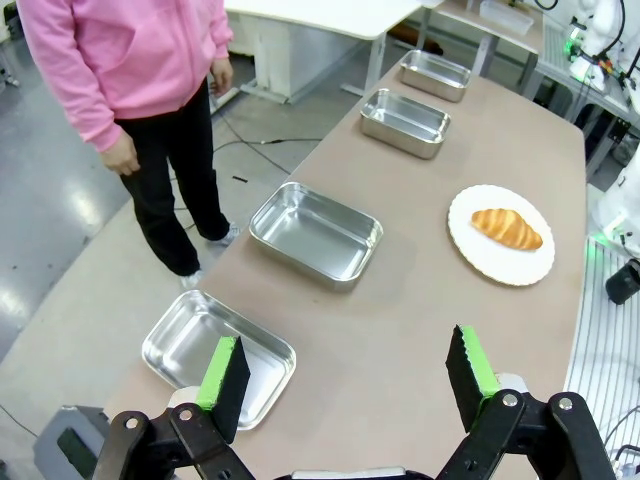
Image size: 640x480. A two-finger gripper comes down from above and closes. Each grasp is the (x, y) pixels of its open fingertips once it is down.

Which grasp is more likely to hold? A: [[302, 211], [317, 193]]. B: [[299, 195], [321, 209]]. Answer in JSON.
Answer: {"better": "A", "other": "too_narrow"}

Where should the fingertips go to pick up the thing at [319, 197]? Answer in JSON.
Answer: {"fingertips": [[301, 288], [315, 262]]}

